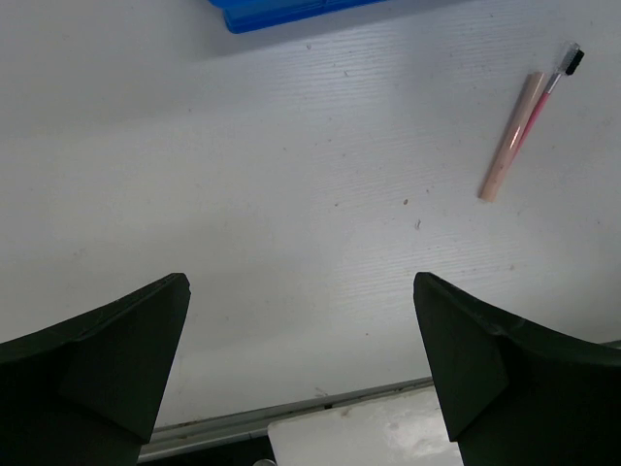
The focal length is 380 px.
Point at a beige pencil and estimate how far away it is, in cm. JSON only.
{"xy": [536, 83], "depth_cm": 36.6}
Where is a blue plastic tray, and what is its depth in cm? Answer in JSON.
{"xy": [245, 15], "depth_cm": 30.2}
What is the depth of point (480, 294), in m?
0.42
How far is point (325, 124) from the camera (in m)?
0.36
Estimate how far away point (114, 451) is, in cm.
9.6
